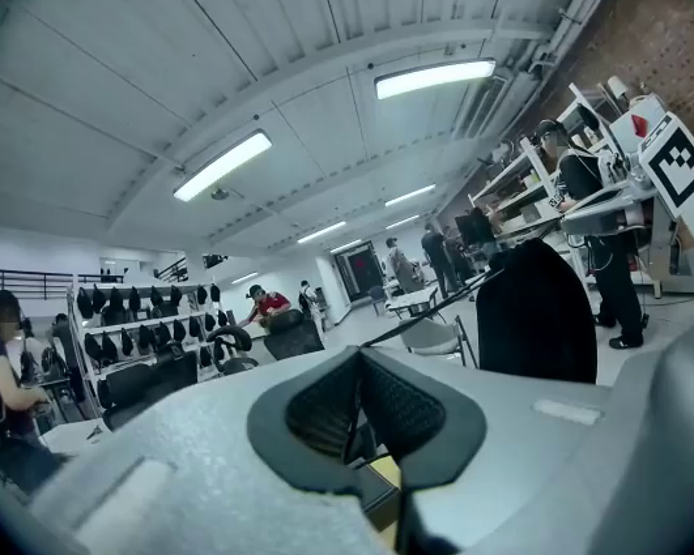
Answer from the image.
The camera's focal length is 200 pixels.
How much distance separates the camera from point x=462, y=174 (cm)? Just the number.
370.5
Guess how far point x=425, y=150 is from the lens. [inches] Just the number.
101.1
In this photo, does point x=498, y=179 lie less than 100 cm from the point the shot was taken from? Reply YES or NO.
NO
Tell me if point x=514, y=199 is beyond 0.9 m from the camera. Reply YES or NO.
YES
